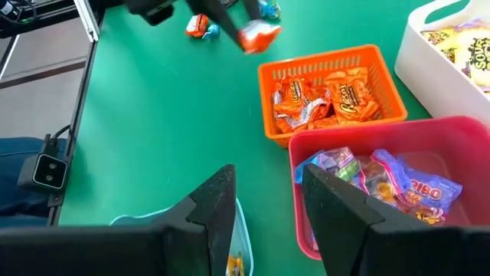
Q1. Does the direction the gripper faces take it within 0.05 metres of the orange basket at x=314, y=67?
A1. No

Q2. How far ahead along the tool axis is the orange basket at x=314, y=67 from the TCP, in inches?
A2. Approx. 9.8 inches

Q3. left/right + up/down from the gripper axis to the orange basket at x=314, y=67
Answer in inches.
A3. 3.3 inches to the right / 1.0 inches up

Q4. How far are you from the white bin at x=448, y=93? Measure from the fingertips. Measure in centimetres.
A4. Approx. 27.7 centimetres

